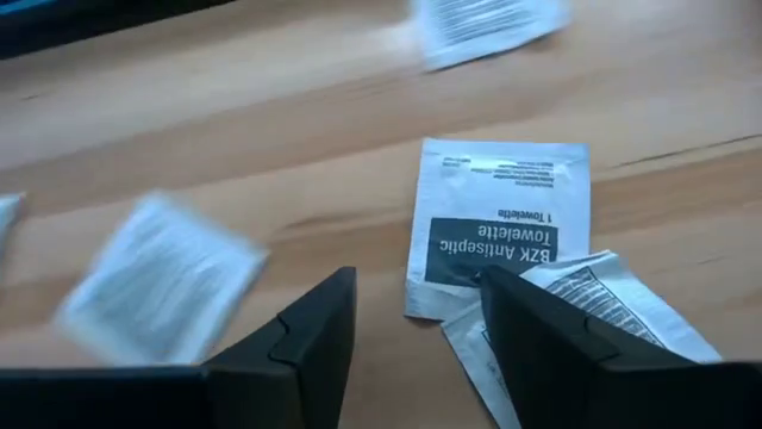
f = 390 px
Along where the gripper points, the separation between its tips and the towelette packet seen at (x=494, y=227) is 0.7 centimetres.
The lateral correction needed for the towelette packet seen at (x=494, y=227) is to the right.
